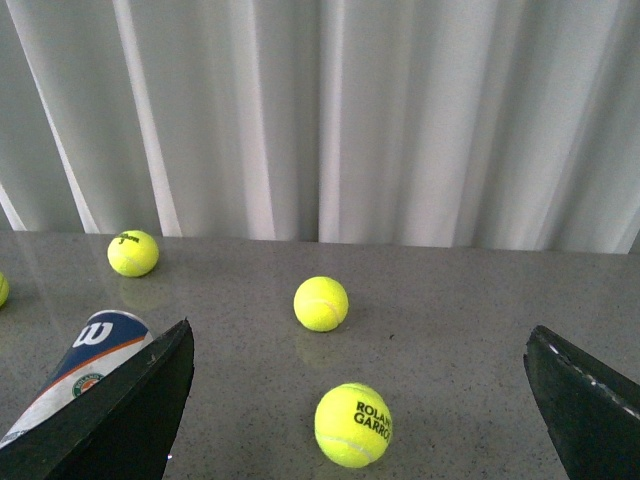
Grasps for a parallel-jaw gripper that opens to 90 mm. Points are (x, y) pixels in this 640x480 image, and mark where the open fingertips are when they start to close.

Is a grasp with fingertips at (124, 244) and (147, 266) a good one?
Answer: Yes

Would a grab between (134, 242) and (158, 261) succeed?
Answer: Yes

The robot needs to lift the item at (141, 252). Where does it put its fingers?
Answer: [[109, 267], [159, 242]]

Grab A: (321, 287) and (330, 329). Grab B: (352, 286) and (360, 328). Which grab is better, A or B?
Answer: A

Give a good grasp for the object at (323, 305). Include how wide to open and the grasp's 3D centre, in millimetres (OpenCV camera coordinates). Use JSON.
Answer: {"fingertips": [[288, 308], [352, 305]], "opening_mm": 80, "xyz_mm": [1, 78, 500]}

